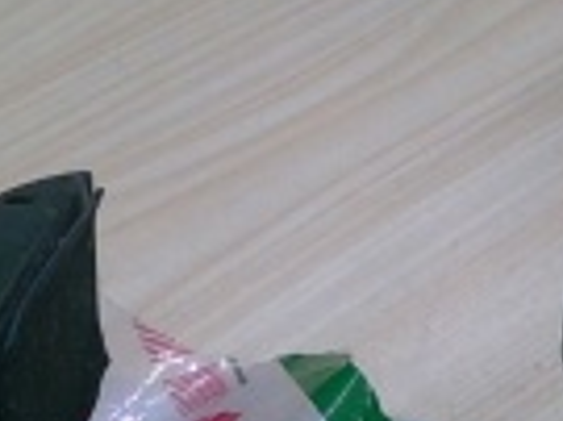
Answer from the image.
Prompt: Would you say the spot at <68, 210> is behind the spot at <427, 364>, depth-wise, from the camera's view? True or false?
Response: False

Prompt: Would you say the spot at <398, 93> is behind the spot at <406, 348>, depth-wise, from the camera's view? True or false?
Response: True

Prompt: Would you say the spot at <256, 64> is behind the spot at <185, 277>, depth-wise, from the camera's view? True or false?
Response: True

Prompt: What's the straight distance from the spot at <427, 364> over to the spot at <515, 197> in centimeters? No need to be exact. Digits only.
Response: 6

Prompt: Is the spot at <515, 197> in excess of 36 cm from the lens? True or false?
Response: False

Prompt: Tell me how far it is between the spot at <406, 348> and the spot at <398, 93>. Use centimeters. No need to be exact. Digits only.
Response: 9

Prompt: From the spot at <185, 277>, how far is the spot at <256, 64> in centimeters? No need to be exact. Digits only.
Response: 8

